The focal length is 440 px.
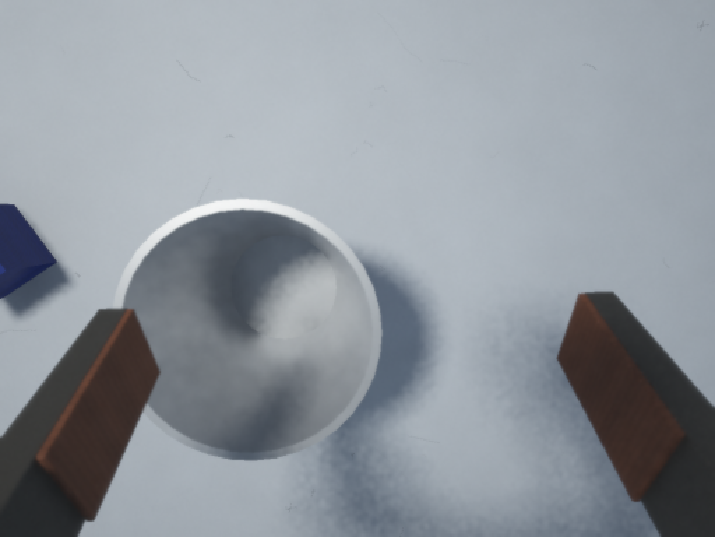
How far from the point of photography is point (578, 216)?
0.24 metres

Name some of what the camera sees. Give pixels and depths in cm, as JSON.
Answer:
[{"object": "cup", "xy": [253, 327], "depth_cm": 24.0}]

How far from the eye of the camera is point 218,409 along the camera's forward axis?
0.558ft

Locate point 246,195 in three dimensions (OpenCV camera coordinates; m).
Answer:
(-0.060, -0.039, 0.234)

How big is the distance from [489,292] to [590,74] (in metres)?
0.13

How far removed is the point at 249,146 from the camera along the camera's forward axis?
23.1 centimetres

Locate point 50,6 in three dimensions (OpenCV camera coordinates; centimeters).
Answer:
(-15.4, -13.1, 21.9)

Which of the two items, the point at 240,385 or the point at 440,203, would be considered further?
the point at 440,203

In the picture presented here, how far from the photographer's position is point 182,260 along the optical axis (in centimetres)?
17.0

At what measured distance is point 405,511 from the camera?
0.858 ft

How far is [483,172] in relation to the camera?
237 millimetres

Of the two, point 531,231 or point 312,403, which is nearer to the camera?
point 312,403

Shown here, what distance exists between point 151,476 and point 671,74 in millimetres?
365

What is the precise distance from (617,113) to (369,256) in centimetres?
15.5

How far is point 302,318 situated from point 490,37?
0.588 ft

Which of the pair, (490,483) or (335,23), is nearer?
(335,23)

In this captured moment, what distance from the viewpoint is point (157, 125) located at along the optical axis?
0.23m

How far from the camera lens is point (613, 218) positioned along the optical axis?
0.24 meters
